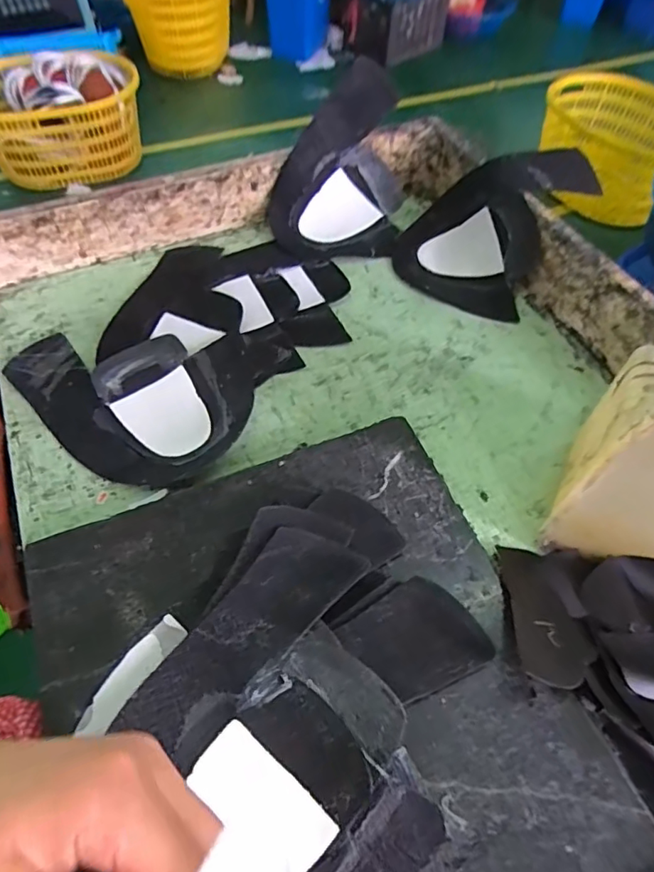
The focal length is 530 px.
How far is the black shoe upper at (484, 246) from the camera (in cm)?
55.5
